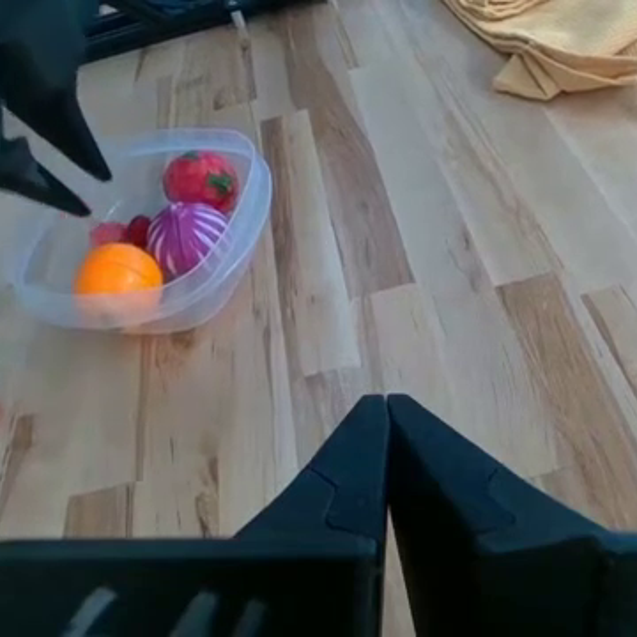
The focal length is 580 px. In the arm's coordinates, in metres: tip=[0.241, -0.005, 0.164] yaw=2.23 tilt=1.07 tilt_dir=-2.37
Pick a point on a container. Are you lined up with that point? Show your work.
Container: at (161, 310)
Going straight down, the gripper lands at: (451, 632)
Gap right in the image ≈ -0.144 m
Gap up in the image ≈ 0.166 m
Image right, in the arm's axes = (cos(yaw), sin(yaw)) = (cos(2.23), sin(2.23)) = (-0.612, 0.790)
Image up, in the arm's axes = (-sin(yaw), cos(yaw)) = (-0.790, -0.612)
Move = gap right · image right + gap up · image up = -0.144 · (-0.612, 0.790) + 0.166 · (-0.790, -0.612) = (-0.043, -0.215) m
New position = tip + move = (0.241, -0.005) + (-0.043, -0.215) = (0.198, -0.220) m
Distance to move = √((-0.043)² + (-0.215)²) = 0.219 m
Lined up (within 0.02 m)? 0.219 ≥ 0.02, so no
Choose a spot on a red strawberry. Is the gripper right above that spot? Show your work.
Red strawberry: at (202, 179)
Going straight down, the gripper lands at: (451, 632)
Gap right in the image ≈ -0.131 m
Gap up in the image ≈ 0.271 m
Image right, in the arm's axes = (cos(yaw), sin(yaw)) = (cos(2.23), sin(2.23)) = (-0.612, 0.790)
Image up, in the arm's axes = (-sin(yaw), cos(yaw)) = (-0.790, -0.612)
Move = gap right · image right + gap up · image up = -0.131 · (-0.612, 0.790) + 0.271 · (-0.790, -0.612) = (-0.134, -0.269) m
New position = tip + move = (0.241, -0.005) + (-0.134, -0.269) = (0.107, -0.274) m
Distance to move = √((-0.134)² + (-0.269)²) = 0.301 m
Lined up (within 0.02 m)? 0.301 ≥ 0.02, so no
